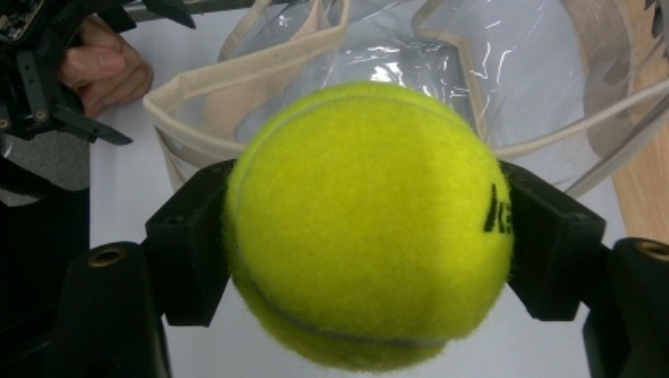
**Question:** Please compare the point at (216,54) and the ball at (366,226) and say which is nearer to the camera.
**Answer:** The nearer one is the ball at (366,226).

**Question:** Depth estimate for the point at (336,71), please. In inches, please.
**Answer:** That's 13.6 inches.

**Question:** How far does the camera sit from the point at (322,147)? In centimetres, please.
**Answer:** It's about 7.4 centimetres away.

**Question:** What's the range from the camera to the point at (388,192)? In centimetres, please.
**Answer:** 7.0 centimetres, roughly.

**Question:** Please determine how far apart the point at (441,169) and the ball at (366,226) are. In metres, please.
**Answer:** It comes to 0.020 metres.

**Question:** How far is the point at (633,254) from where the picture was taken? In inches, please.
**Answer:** 2.5 inches or so.

